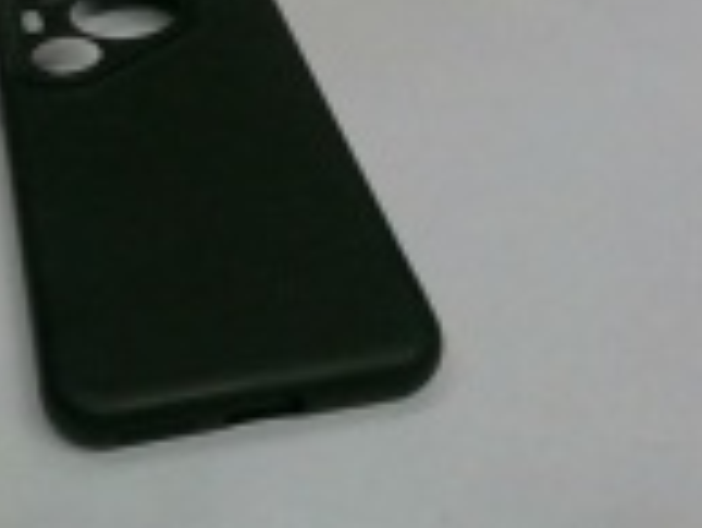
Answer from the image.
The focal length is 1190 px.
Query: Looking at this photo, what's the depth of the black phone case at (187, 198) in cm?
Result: about 25.3 centimetres
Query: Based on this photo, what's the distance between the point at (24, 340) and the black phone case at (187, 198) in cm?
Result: about 4.7 centimetres
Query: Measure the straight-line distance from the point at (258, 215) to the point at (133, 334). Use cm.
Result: about 4.2 centimetres
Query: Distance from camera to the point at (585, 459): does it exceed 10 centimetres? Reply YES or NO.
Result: YES
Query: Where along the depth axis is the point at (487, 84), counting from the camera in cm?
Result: about 31.0 centimetres
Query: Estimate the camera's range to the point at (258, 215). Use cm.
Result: about 25.2 centimetres
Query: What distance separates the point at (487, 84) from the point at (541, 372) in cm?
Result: about 9.6 centimetres
